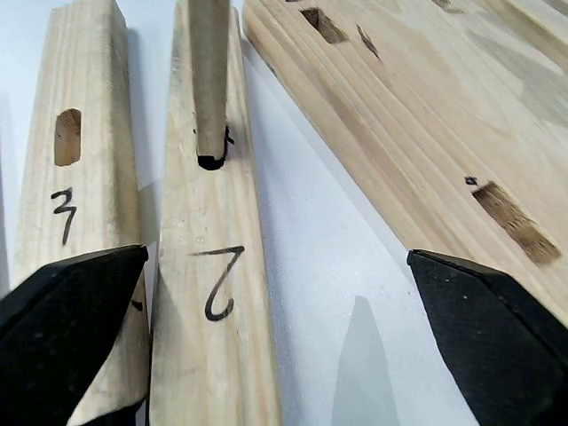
Along the viewing direction, how far away is point (237,335)?
Answer:
roughly 82 mm
Along the viewing direction, how far away is point (126,205)?
Answer:
roughly 112 mm
Along the viewing direction, how far away is point (82,319)?
Answer:
roughly 65 mm
Along the viewing direction, how far away is point (302,388)?
Answer:
roughly 97 mm
Along the viewing direction, how far away is point (325,208)?
Answer:
roughly 131 mm
